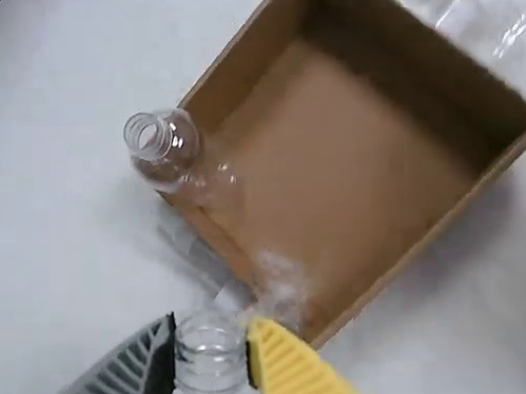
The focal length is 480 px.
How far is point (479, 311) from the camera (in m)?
0.273
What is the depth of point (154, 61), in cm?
33.8
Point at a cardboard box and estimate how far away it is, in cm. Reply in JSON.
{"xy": [359, 130], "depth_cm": 29.9}
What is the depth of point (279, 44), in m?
0.313
